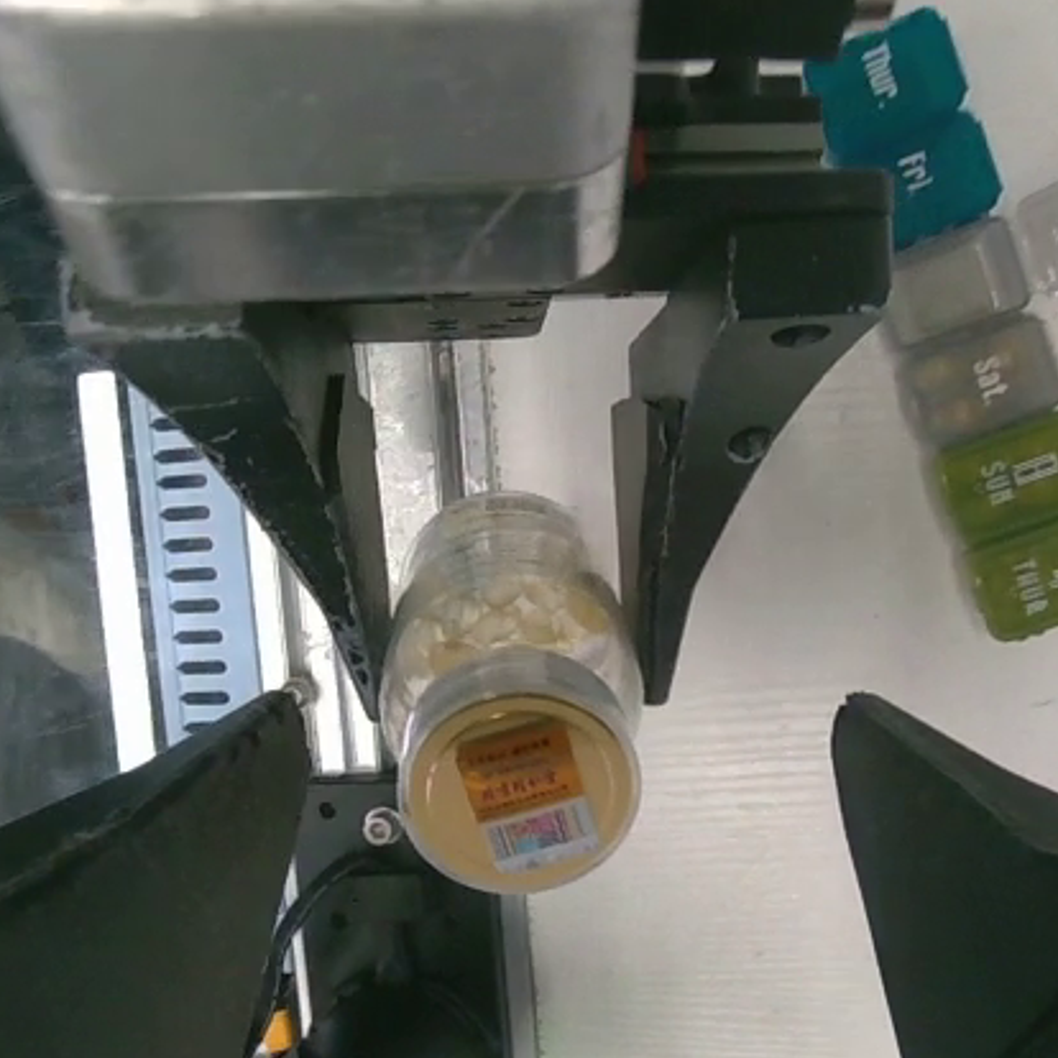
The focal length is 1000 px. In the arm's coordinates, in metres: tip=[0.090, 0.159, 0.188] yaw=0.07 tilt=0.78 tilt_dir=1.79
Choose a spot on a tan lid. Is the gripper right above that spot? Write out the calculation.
Tan lid: at (517, 780)
Where the gripper would land: (582, 696)
Gap right in the picture ≈ -0.010 m
Gap up in the picture ≈ -0.014 m
Picture right, in the arm's axes = (cos(yaw), sin(yaw)) = (cos(0.07), sin(0.07)) = (0.998, 0.070)
Picture up, in the arm's axes = (-sin(yaw), cos(yaw)) = (-0.070, 0.998)
Move = gap right × picture right + gap up × picture up = -0.010 × (0.998, 0.070) + (-0.014) × (-0.070, 0.998) = (-0.009, -0.015) m
New position = tip + move = (0.090, 0.159) + (-0.009, -0.015) = (0.081, 0.144) m
Distance to move = √((-0.009)² + (-0.015)²) = 0.017 m
Lined up (within 0.02 m)? 0.017 < 0.02, so yes
